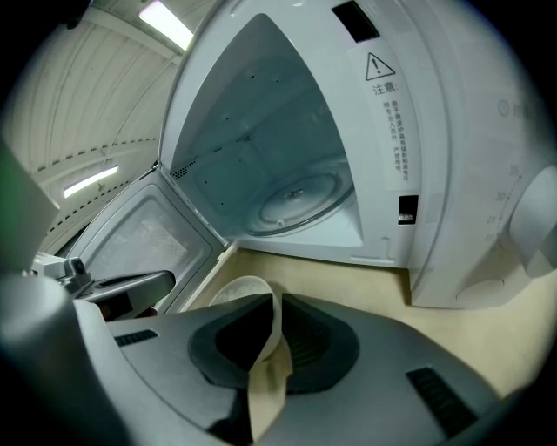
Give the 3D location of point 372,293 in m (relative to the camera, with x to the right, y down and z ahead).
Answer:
(0.096, 0.065, 0.106)

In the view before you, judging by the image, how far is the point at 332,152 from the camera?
28.4 centimetres

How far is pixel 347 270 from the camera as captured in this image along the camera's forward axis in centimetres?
13.8

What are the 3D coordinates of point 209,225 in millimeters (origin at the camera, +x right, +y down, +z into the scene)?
(-149, -5, 275)

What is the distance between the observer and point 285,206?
249 mm

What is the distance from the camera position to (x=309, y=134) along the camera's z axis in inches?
10.93

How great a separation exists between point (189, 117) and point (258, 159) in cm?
30.6

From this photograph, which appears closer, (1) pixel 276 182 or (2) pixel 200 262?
(2) pixel 200 262

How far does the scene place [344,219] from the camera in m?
0.143

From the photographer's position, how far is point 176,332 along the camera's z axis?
0.039 meters

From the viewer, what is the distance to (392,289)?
0.096m

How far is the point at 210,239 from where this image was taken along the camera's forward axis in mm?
280

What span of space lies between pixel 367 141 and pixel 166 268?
339 millimetres

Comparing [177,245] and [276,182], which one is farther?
[276,182]

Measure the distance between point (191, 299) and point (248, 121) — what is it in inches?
16.71

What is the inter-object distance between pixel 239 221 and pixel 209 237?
0.257 feet

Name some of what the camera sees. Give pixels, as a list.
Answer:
- glass turntable (299, 201)

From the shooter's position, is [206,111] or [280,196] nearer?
[206,111]
